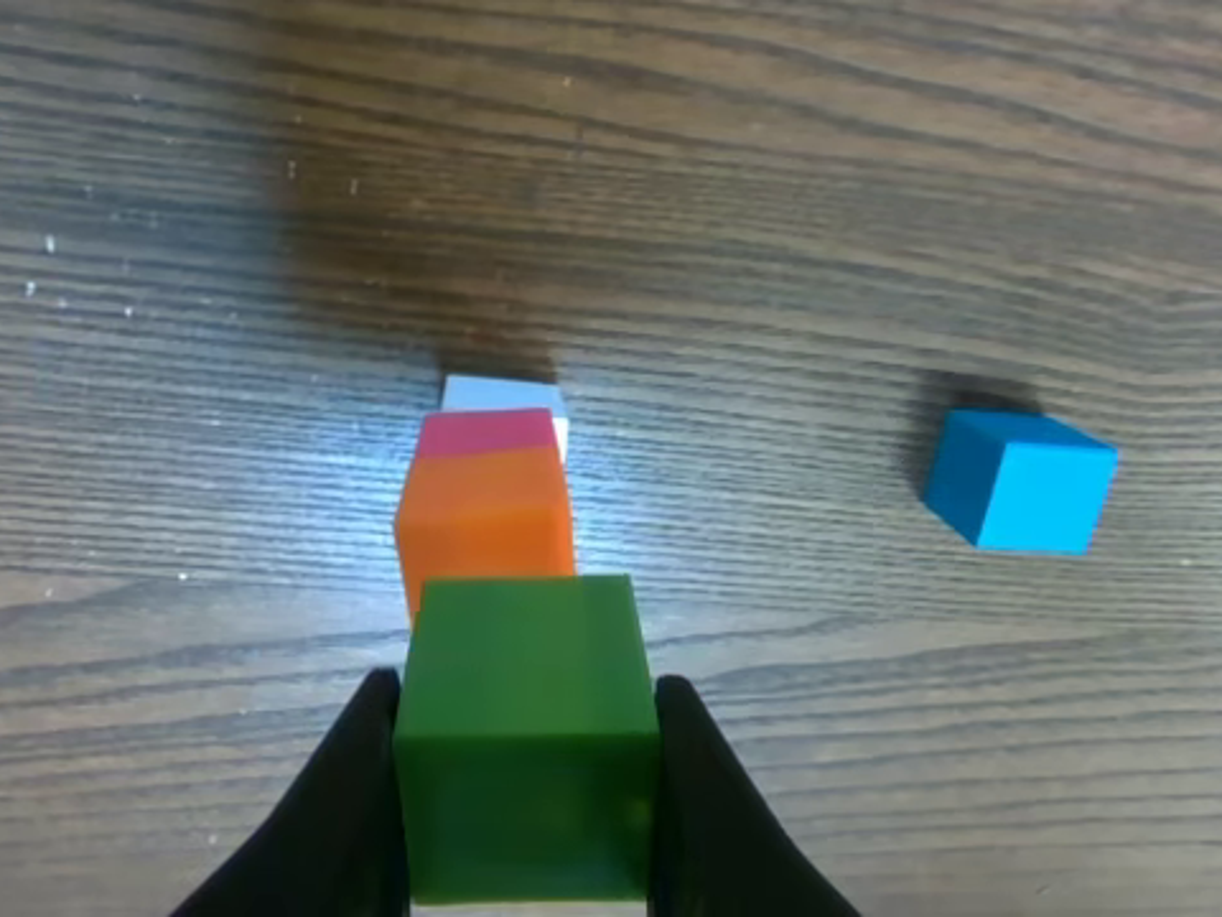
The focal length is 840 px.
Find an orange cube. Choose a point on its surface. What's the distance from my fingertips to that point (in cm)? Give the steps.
Where the fingertips would meet: pixel (541, 723), depth ~ 9.9 cm
Orange cube: pixel (487, 541), depth ~ 12.0 cm
Ahead = object depth - fingertip depth = 12.0 - 9.9 = 2.1 cm
Right of the fingertips ~ -0.8 cm
Down from the fingertips ~ -2.0 cm
Distance = sqrt(ahead**2 + right**2 + down**2) = sqrt(2.1**2 + (-0.8)**2 + (-2.0)**2) = 3.0 cm
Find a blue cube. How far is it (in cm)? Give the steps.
Pixel: (1022, 480)
Edges: (1008, 550), (1029, 414)
Span in the image = sqrt((1029 - 1008)**2 + (550 - 414)**2) = 138 px
Real span ~ 3.2 cm
Depth = focal length * real span / span in the image = 840 * 3.2 / 138 = 19.5 cm
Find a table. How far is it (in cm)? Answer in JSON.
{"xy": [31, 304], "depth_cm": 17.9}
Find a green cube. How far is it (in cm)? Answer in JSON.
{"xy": [523, 701], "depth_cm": 8.7}
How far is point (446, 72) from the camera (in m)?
0.170
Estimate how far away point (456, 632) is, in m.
0.095
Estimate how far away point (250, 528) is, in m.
0.200
